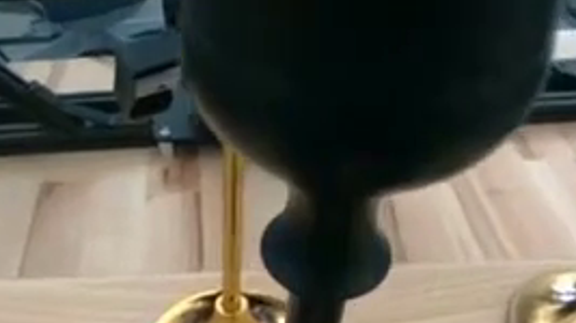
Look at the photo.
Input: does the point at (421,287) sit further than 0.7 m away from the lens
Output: No
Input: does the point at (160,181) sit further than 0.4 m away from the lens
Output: Yes
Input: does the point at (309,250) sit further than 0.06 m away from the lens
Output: Yes
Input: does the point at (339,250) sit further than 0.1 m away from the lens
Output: No
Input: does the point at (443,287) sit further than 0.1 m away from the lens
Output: Yes
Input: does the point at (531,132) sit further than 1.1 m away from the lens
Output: No
